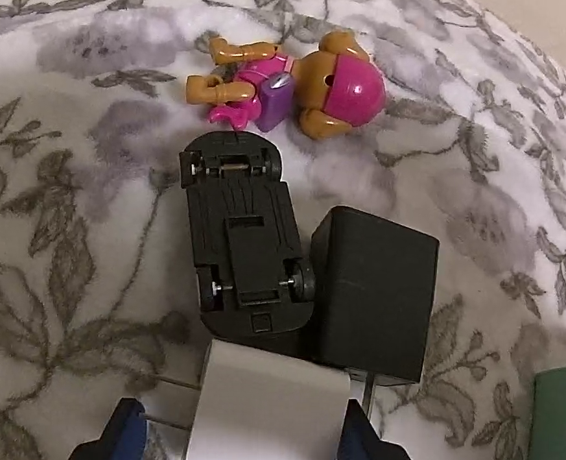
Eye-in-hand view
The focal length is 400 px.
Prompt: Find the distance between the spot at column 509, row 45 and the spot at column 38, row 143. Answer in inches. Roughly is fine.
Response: 15 in.

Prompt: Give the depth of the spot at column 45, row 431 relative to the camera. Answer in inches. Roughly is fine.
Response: 4 in.

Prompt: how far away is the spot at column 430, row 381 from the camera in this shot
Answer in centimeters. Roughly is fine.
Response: 15 cm.

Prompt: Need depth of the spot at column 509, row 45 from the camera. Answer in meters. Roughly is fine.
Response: 0.31 m.

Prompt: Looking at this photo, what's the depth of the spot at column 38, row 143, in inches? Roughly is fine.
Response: 6 in.

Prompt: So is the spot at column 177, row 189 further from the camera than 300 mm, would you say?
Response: Nope.

